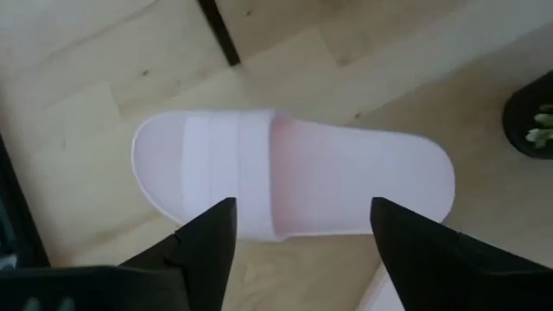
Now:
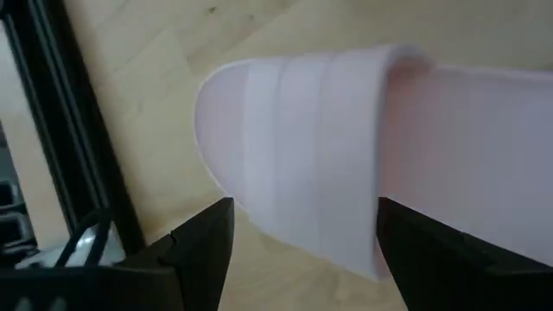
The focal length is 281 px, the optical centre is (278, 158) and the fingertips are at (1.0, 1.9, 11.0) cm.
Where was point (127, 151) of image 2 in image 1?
[38, 188]
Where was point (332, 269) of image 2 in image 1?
[240, 256]
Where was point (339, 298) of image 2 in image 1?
[247, 280]
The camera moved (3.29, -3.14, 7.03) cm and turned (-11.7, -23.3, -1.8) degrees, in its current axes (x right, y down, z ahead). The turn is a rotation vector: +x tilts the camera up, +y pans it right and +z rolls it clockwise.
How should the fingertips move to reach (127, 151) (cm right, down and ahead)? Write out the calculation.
Match in image 1: (38, 188)
Lens distortion: small
With the camera's turn undone = (38, 188) rotated by (11.7, 23.3, 1.8) degrees = (191, 125)
Shift in x = 191 - 127 = 64 px
Pixels from centre = 191 - 278 = -87 px
Depth = (focal length * move right - pixels from centre * move ahead) / shift = (281 * 3.29 - (-87) * 7.03) / 64 = (924.49 - (-611.61)) / 64 = 1536.1 / 64 = 24.0 cm
Right of the camera = (x - centre x) * depth / focal length = (127 - 278) * 24.0 / 281 = -12.9 cm
Down from the camera = (y - centre y) * depth / focal length = (151 - 158) * 24.0 / 281 = -0.6 cm
From the fingertips = (right, down, depth) - fingertips = (-12.9, -0.6, 24.0) - (1.0, 1.9, 11.0) = (-13.9, -2.5, 13.0) cm
Would the fingertips close on that exact spot? no
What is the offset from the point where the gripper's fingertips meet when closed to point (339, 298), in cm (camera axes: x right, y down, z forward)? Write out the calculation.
Match in image 1: (247, 280)
Lens distortion: small
With the camera's turn undone = (247, 280) rotated by (11.7, 23.3, 1.8) degrees = (360, 220)
Shift in y = 220 - 298 = -78 px
Pixels from centre = 220 - 158 = 62 px
Depth = (focal length * move down - pixels from centre * move ahead) / shift = (281 * (-3.14) - 62 * 7.03) / (-78) = (-882.34 - 435.86) / (-78) = -1318.2 / (-78) = 16.9 cm
Right of the camera = (x - centre x) * depth / focal length = (339 - 278) * 16.9 / 281 = 3.7 cm
Down from the camera = (y - centre y) * depth / focal length = (298 - 158) * 16.9 / 281 = 8.4 cm
From the fingertips = (right, down, depth) - fingertips = (3.7, 8.4, 16.9) - (1.0, 1.9, 11.0) = (2.7, 6.5, 5.9) cm
Would the fingertips close on that exact spot? no
